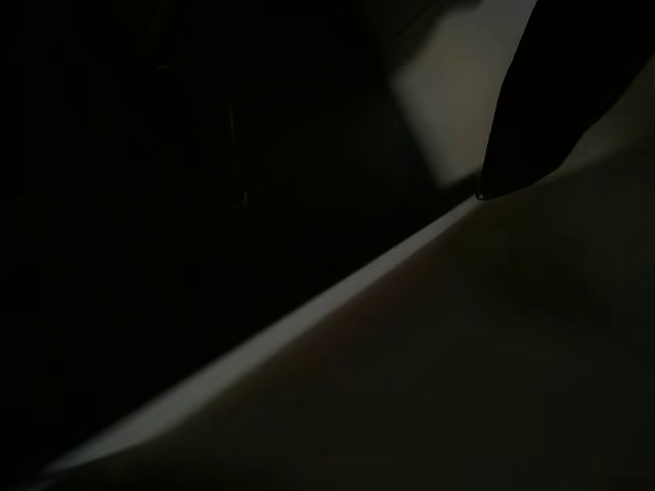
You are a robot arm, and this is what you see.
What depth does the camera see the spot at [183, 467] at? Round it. Approximately 0.12 m
